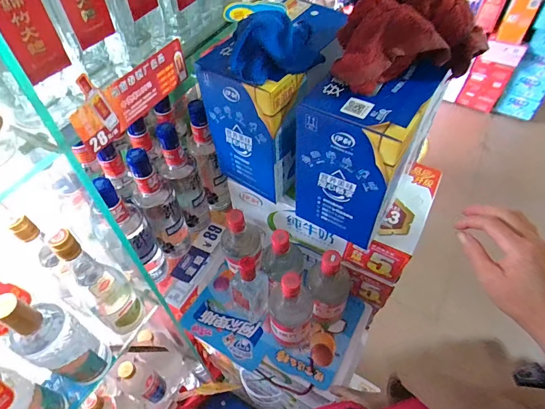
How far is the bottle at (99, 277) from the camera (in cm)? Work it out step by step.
Opposite edges: (53, 235), (137, 325)
Physical size ≈ 19.0 cm
Size in pixels = √((137 − 53)² + (325 − 235)²) = 123 px
Focal length ≈ 360 px
Depth = focal length × physical size ÷ size in pixels = 360 × 19.0 ÷ 123 = 55.6 cm
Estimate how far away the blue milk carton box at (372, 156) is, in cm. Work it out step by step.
Opposite edges: (425, 62), (343, 239)
Physical size ≈ 28.6 cm
Size in pixels = √((425 − 343)² + (239 − 62)²) = 195 px
Depth = focal length × physical size ÷ size in pixels = 360 × 28.6 ÷ 195 = 52.8 cm
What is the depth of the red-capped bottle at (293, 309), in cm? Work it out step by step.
Opposite edges: (290, 271), (290, 347)
Physical size ≈ 13.1 cm
Size in pixels = 347 − 271 = 76 px
Depth = focal length × physical size ÷ size in pixels = 360 × 13.1 ÷ 76 = 62.1 cm
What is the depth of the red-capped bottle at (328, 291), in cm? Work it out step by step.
Opposite edges: (322, 254), (339, 319)
Physical size ≈ 12.2 cm
Size in pixels = √((339 − 322)² + (319 − 254)²) = 67 px
Depth = focal length × physical size ÷ size in pixels = 360 × 12.2 ÷ 67 = 65.6 cm
